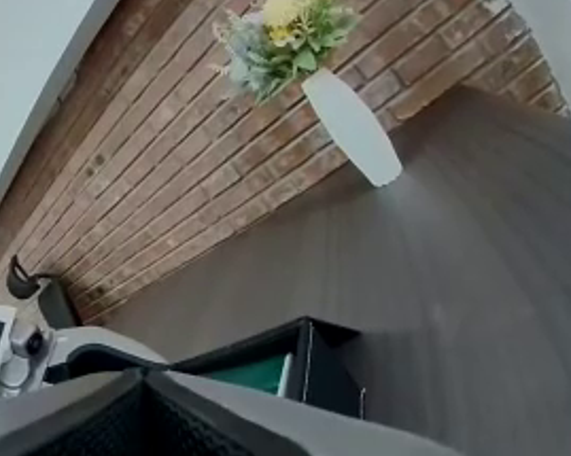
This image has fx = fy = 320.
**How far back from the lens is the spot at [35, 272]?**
117.6 centimeters.

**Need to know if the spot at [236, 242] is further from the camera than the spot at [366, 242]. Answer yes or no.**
Yes.

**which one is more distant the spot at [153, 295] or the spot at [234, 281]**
The spot at [153, 295].

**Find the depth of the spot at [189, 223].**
89.7 centimeters.

